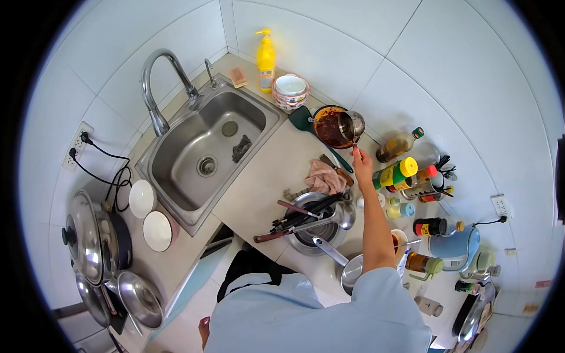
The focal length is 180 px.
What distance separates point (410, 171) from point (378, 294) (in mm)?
366

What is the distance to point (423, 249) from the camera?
64.8 centimetres

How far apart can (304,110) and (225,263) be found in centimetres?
109.6

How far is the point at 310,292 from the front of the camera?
1.309 feet

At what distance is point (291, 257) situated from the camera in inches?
21.89

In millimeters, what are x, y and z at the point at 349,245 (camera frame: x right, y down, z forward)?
(190, 233, 596)

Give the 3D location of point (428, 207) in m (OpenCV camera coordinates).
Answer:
(0.635, 0.129, 0.691)

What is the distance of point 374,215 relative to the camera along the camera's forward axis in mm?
406

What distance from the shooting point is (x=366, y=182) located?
1.504ft

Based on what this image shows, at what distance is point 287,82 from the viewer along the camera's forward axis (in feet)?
1.948

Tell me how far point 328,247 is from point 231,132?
2.276 feet

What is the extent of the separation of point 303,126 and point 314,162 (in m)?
0.137

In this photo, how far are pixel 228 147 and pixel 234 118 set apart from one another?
14.5 cm

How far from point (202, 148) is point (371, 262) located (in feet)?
2.772

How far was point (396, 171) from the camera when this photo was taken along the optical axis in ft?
1.588

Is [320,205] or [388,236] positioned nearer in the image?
[388,236]

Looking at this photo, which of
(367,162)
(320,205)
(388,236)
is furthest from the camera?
(320,205)

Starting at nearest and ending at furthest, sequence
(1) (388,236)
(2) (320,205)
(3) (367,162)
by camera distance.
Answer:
(1) (388,236)
(3) (367,162)
(2) (320,205)

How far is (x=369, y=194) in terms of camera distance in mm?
442

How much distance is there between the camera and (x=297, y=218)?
1.895ft

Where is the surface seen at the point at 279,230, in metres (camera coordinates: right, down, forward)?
(-0.051, 0.156, 0.541)

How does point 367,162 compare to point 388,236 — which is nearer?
point 388,236
